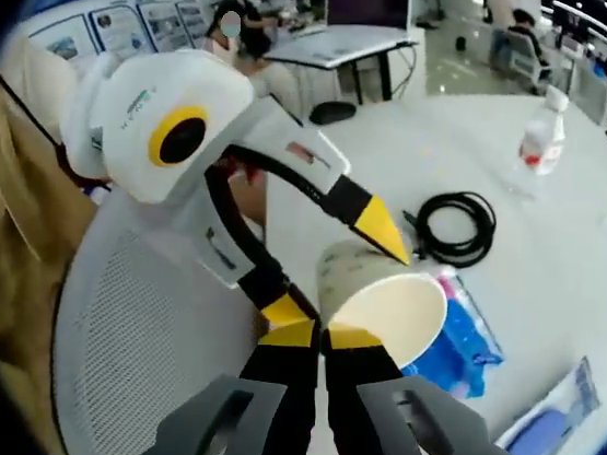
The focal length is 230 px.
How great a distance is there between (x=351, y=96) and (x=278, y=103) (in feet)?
6.40

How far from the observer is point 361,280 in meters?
0.11

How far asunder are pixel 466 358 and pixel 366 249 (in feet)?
0.45

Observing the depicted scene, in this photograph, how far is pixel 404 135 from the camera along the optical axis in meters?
0.37

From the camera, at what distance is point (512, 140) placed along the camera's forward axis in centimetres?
29.4

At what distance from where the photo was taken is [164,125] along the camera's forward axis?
0.208ft

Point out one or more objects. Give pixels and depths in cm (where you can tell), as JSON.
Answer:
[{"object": "coiled black cable", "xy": [454, 229]}, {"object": "blue packet", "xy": [463, 340], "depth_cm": 16.0}, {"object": "clear water bottle", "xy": [538, 140]}]

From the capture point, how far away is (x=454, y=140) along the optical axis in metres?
0.33

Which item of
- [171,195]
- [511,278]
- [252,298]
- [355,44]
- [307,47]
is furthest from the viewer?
[307,47]

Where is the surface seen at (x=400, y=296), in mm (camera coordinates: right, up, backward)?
(46, -34, -101)

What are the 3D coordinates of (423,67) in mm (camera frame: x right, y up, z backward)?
(953, 1303, -1364)

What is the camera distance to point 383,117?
0.41m

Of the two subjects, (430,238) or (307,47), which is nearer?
(430,238)

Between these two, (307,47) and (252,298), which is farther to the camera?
(307,47)

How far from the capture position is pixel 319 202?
0.12m

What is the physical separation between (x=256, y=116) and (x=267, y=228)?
0.21 metres

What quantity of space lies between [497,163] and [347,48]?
0.37 m

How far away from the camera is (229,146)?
0.387ft
